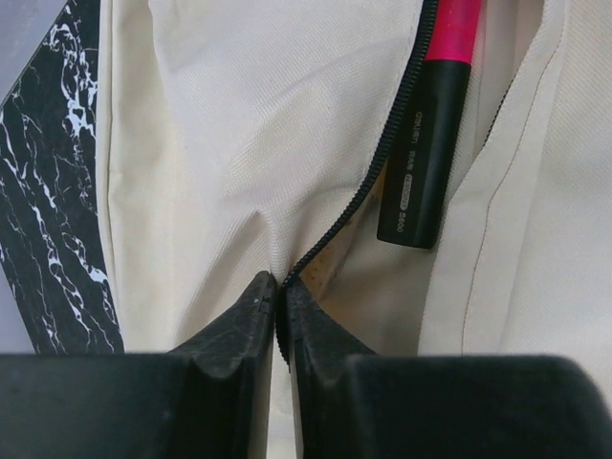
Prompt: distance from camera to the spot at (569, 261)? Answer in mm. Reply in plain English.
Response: It's roughly 161 mm from the lens.

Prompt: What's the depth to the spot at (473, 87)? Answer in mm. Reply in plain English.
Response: 161 mm from the camera.

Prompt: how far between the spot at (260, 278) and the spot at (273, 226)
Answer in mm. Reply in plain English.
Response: About 21 mm apart.

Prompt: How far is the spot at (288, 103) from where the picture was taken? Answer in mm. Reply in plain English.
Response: 143 mm from the camera.

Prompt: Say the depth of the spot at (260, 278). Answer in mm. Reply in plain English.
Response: Somewhere near 134 mm.

